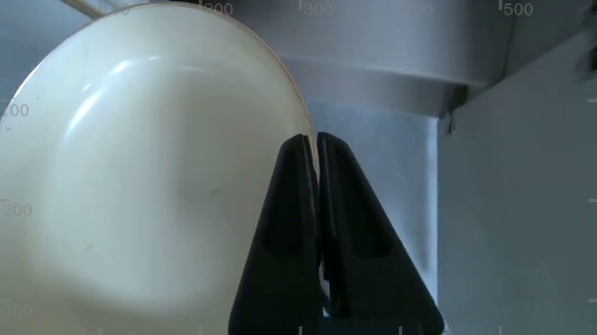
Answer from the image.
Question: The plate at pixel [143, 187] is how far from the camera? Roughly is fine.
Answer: 167 mm

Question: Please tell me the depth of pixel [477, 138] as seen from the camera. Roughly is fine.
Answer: 501 mm

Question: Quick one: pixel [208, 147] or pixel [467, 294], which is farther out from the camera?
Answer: Pixel [467, 294]

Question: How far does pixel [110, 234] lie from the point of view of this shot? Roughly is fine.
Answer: 164 mm

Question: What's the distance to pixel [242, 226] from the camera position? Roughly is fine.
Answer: 159 mm

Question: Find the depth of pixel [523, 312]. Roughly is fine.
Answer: 373 mm

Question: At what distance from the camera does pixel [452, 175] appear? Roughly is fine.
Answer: 633 mm

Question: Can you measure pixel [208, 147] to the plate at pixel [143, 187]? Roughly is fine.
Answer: 37 mm

